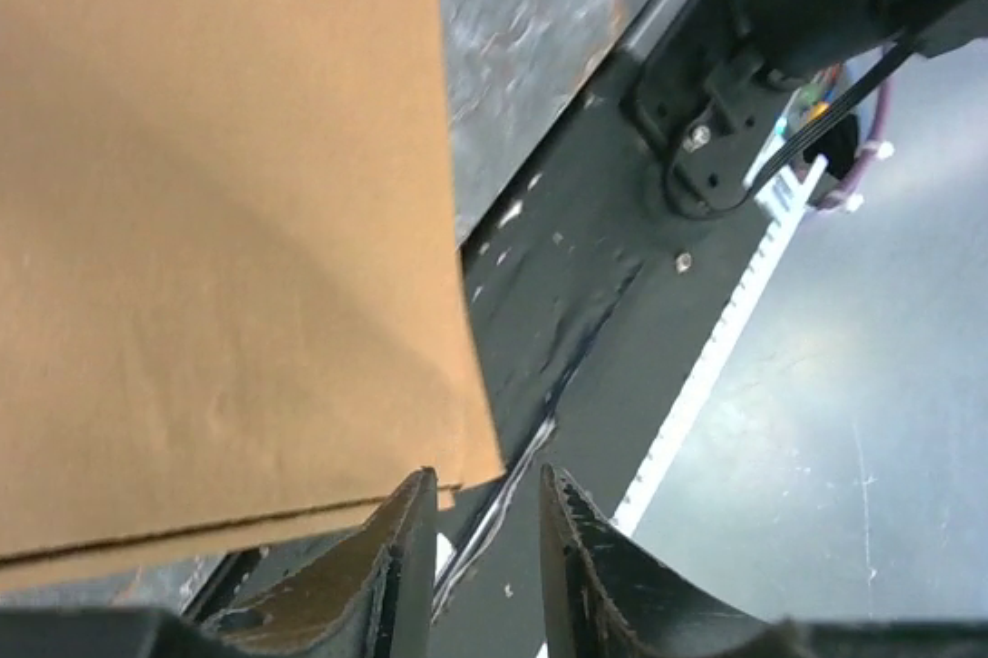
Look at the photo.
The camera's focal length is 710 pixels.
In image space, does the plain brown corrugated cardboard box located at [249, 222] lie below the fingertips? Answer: No
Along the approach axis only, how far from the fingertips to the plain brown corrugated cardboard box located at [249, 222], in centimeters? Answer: Approximately 8.3 centimetres
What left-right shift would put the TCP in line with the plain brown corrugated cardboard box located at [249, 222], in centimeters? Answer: 6.6 centimetres left
